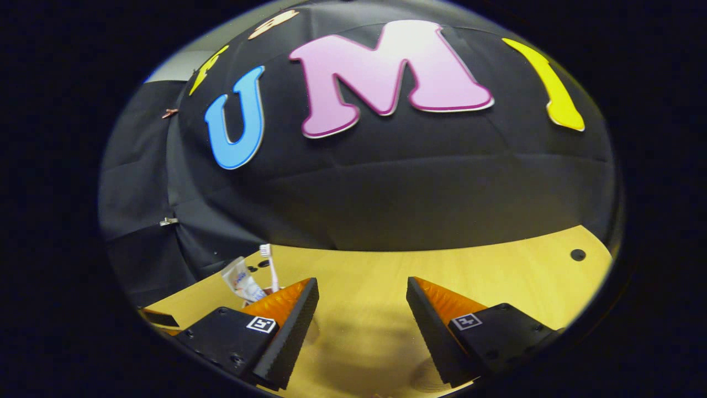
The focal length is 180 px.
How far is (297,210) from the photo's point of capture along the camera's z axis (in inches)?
17.81

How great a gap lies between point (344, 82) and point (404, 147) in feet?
0.594

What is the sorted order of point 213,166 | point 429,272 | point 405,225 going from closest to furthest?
1. point 429,272
2. point 405,225
3. point 213,166

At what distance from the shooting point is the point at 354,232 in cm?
43.0

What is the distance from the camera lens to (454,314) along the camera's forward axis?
73 millimetres

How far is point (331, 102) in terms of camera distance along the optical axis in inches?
11.04

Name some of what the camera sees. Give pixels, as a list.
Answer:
- white toothbrush (275,281)
- toothpaste tube (240,282)

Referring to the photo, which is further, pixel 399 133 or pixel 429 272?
pixel 429 272

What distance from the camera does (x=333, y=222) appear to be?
0.435 m

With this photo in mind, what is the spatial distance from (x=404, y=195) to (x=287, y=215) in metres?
0.327

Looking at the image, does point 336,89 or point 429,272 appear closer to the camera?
point 336,89

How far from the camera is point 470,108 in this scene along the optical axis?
8.42 inches

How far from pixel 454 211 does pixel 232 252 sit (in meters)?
0.818

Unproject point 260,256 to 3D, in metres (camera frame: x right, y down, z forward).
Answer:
(-0.325, 0.209, 0.534)

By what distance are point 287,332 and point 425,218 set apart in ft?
1.099

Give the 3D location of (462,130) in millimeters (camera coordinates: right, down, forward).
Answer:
(184, -142, 240)

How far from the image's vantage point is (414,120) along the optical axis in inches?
10.20

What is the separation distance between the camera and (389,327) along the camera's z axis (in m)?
0.198
